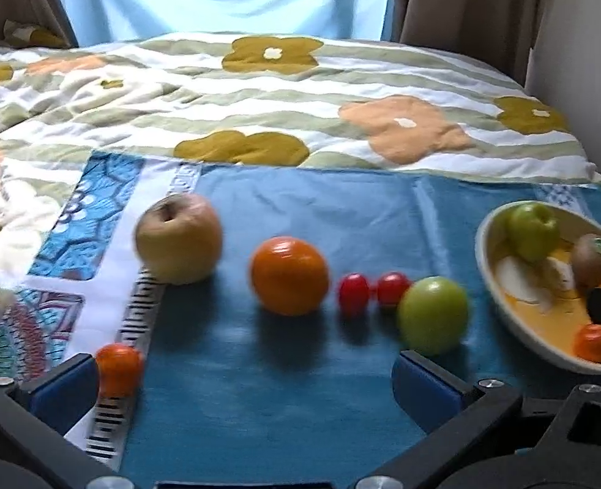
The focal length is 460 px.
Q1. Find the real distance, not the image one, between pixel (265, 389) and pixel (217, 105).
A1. 0.838 meters

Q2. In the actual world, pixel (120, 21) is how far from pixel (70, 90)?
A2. 0.683 meters

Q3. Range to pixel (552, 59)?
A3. 1.279 meters

